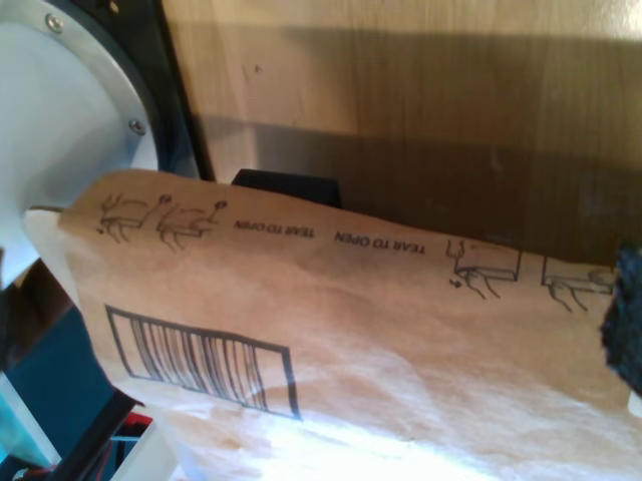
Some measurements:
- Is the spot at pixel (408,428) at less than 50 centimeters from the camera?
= Yes.
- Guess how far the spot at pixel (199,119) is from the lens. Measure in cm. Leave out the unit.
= 28.8
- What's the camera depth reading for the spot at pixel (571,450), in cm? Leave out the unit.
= 17.5
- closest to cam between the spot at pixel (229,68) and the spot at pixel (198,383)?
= spot at pixel (198,383)
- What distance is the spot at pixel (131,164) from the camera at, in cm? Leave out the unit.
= 30.3
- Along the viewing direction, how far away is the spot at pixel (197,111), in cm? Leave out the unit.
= 28.6
